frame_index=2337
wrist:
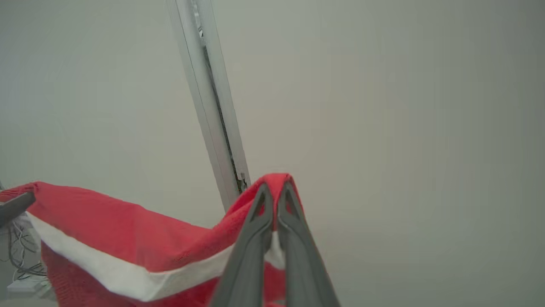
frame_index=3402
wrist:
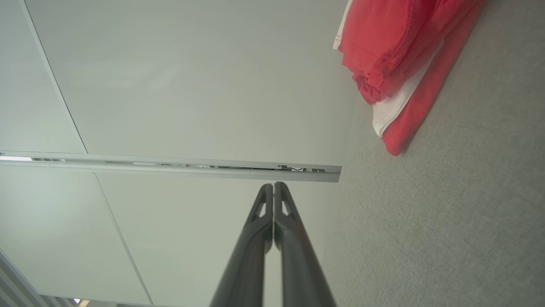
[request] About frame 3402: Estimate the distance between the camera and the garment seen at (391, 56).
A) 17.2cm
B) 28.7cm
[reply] A
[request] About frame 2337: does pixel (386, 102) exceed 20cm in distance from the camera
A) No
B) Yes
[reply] B
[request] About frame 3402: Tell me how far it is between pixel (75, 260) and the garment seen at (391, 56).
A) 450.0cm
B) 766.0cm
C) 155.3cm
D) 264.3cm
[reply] C
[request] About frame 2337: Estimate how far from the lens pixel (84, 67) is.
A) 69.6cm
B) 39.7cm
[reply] B
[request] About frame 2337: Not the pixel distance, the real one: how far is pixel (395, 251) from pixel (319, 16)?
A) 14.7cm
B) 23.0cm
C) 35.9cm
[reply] C
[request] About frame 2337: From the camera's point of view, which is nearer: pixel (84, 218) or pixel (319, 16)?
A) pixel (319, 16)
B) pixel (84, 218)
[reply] B
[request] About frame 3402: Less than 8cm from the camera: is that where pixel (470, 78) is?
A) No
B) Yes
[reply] A
